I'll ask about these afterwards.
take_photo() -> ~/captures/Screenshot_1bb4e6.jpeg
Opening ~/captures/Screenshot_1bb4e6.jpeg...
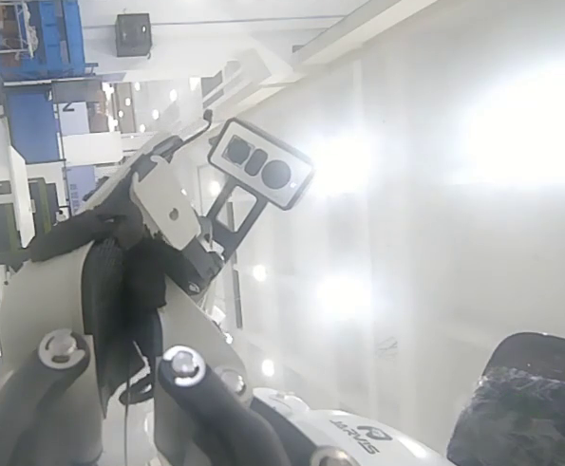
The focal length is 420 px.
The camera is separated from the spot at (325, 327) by 521 centimeters.
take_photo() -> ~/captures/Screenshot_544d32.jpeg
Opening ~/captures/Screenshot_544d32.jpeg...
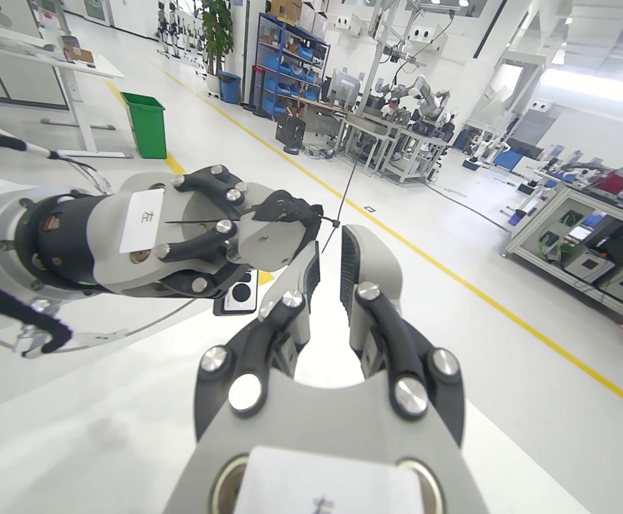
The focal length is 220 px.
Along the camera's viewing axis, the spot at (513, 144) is 530 centimeters out.
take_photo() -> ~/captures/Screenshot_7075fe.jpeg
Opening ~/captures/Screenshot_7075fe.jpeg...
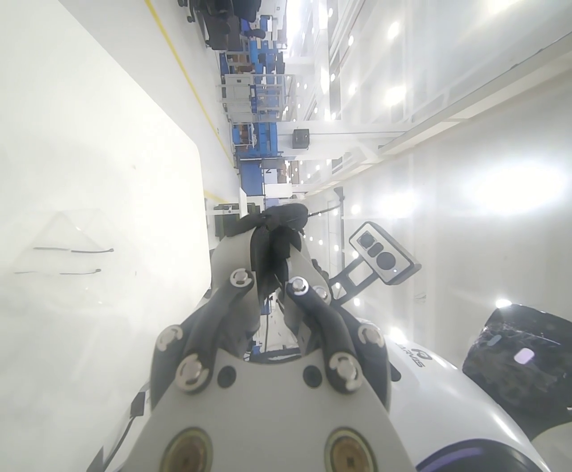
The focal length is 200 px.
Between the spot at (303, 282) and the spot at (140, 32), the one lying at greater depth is the spot at (140, 32).
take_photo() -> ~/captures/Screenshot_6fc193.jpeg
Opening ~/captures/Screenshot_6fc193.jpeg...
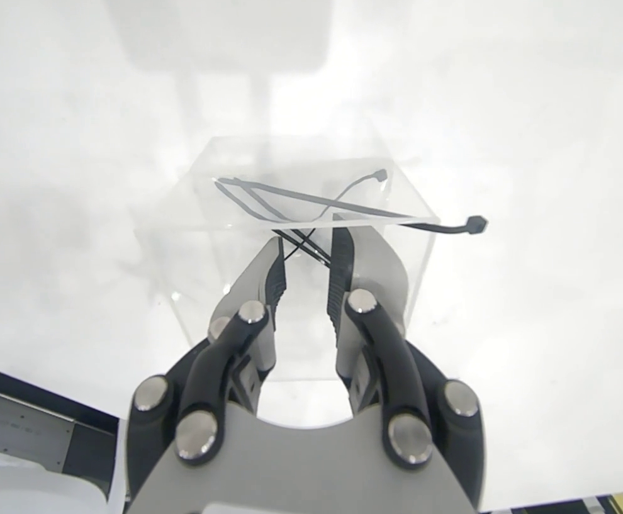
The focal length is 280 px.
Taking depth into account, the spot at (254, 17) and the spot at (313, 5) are 2 centimeters apart.
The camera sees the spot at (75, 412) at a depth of 54 centimeters.
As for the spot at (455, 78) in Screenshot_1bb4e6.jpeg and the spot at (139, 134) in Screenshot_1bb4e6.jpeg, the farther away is the spot at (139, 134) in Screenshot_1bb4e6.jpeg.
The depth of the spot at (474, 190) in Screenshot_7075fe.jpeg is 329 centimeters.
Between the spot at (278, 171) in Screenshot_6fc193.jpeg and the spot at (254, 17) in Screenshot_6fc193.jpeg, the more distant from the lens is the spot at (278, 171) in Screenshot_6fc193.jpeg.
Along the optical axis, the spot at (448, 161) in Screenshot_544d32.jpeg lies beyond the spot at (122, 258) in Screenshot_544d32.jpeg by 555 centimeters.
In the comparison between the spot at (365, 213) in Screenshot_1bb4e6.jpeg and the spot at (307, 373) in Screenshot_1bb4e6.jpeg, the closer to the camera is the spot at (365, 213) in Screenshot_1bb4e6.jpeg.
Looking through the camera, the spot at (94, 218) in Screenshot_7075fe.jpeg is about 29 centimeters away.
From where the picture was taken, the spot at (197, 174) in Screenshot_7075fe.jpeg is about 79 centimeters away.
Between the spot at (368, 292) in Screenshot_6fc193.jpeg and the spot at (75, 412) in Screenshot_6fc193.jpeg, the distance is 70 centimeters.
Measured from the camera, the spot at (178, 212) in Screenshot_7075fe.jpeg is 58 centimeters away.
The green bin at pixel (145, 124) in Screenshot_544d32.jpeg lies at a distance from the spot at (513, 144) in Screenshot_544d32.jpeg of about 711 centimeters.
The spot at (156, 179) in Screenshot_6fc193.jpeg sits 12 centimeters from the camera.
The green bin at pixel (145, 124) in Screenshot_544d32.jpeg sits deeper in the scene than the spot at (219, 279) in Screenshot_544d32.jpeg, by 172 centimeters.
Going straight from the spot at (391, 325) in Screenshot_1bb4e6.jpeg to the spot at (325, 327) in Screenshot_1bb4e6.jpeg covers 102 centimeters.
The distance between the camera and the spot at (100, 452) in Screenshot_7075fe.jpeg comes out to 27 centimeters.
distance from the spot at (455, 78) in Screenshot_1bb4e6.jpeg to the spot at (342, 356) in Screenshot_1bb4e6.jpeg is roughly 283 centimeters
